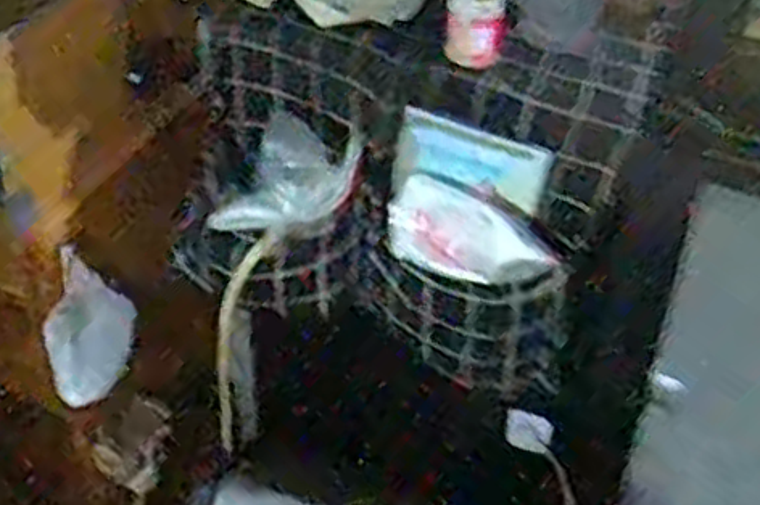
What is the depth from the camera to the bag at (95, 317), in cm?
105.4
